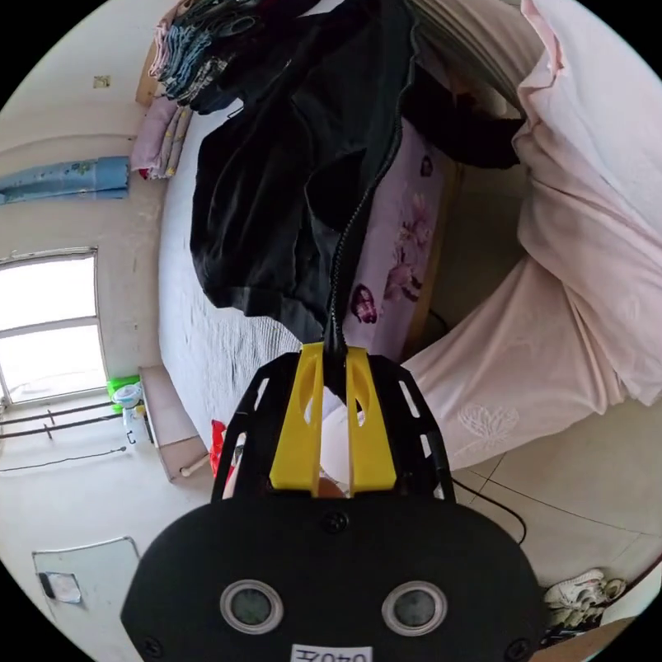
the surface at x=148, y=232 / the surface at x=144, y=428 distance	167 cm
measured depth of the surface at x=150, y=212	152 cm
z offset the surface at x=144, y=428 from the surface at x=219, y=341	83 cm
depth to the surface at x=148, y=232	158 cm
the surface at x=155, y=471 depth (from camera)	125 cm
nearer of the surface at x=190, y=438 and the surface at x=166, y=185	The surface at x=190, y=438
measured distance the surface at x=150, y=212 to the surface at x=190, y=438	188 cm
